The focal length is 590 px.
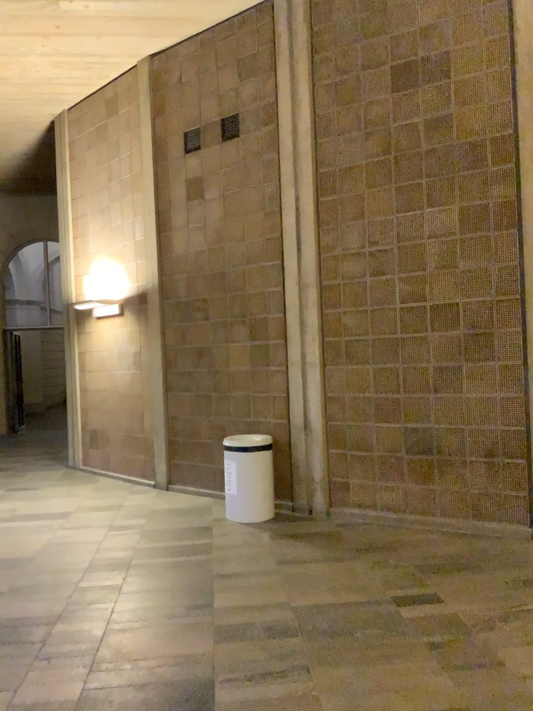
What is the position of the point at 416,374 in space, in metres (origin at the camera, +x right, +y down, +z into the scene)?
(1.26, 0.23, 4.95)

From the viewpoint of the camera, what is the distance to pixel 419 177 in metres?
4.91

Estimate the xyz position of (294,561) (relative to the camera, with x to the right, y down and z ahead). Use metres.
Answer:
(0.20, 1.50, 4.16)

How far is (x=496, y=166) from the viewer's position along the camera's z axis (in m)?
4.58

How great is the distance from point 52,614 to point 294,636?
4.67 ft

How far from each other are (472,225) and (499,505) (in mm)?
2210

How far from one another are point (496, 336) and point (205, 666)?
3.17 m

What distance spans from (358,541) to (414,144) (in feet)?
10.7

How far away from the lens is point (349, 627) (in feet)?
10.4

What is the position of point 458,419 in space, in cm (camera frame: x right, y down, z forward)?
(155, 58, 478)

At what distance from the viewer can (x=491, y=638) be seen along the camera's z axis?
298cm

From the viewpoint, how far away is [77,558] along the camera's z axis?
14.3ft

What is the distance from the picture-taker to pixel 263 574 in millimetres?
3928

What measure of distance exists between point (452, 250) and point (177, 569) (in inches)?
126

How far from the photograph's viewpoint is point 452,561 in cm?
407

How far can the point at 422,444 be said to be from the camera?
4.93 m

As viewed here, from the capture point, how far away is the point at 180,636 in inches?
124
